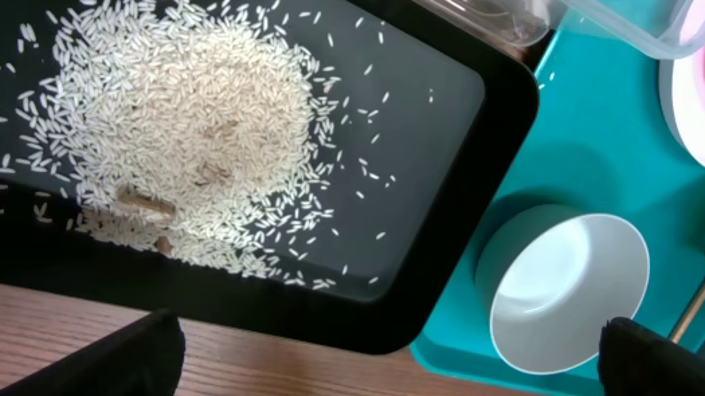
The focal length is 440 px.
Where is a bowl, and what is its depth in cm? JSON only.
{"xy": [563, 261], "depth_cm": 32.8}
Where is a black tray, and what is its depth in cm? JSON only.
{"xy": [447, 145], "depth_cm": 27.4}
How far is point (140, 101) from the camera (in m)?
0.213
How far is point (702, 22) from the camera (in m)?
0.175
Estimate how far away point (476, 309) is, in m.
0.328
